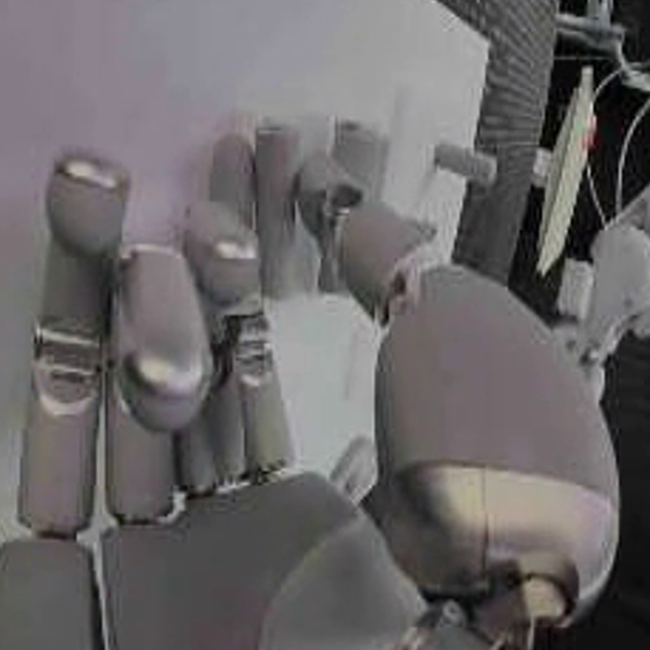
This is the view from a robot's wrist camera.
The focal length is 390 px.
Operator: Would pixel (481, 29) be more than 0.2 m from the camera in this shot?
Robot: Yes
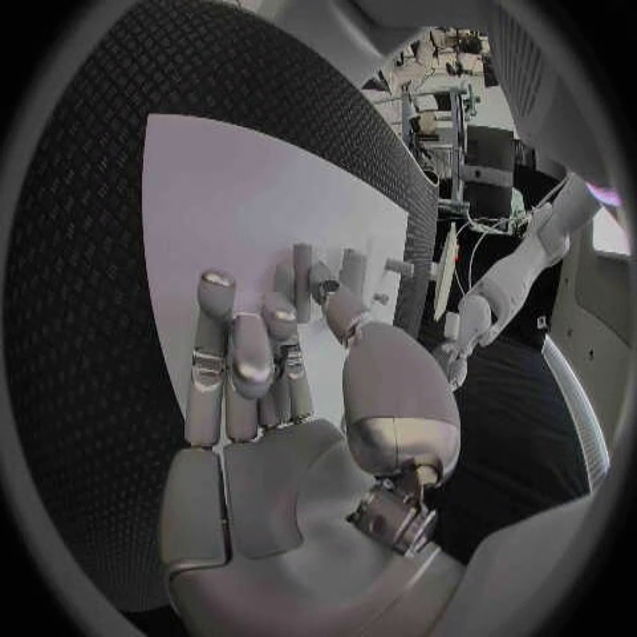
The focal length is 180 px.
Operator: Would pixel (339, 140) be more than 0.06 m from the camera in this shot?
Robot: Yes
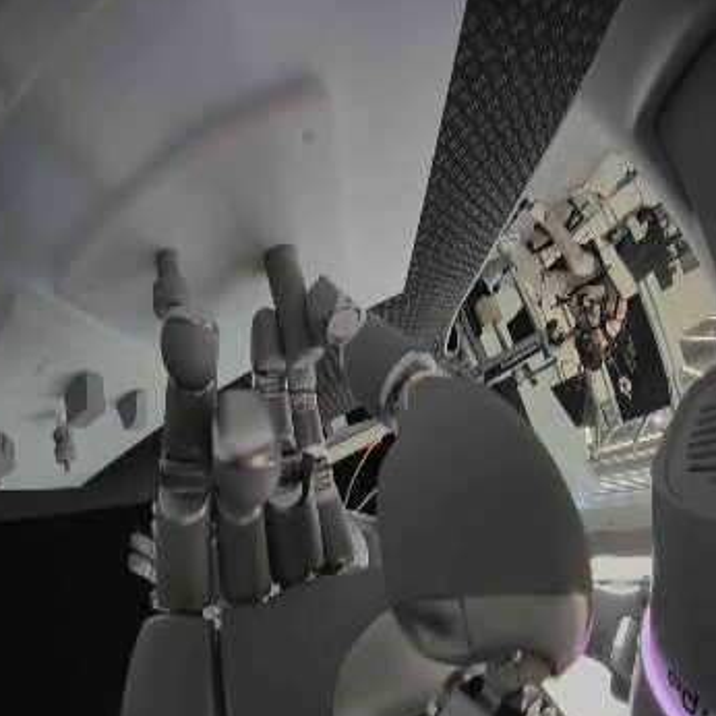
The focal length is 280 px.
Operator: Would pixel (383, 162) be more than 0.2 m from the camera in this shot?
Robot: No
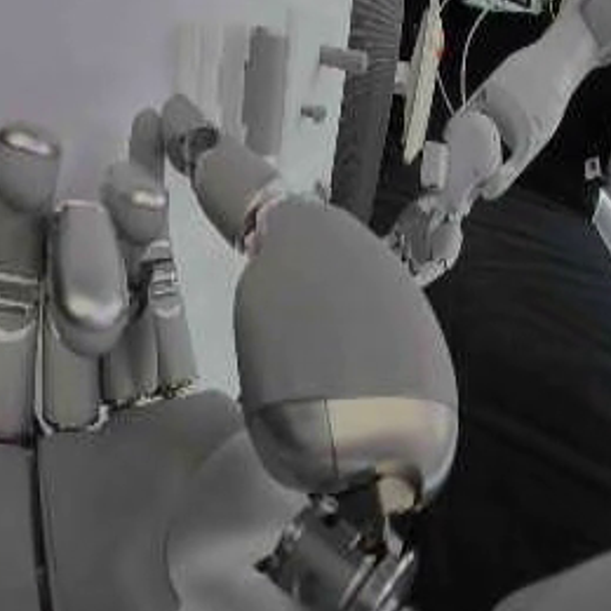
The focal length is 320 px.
Operator: Would pixel (478, 78) be more than 0.9 m from the camera in this shot?
Robot: Yes
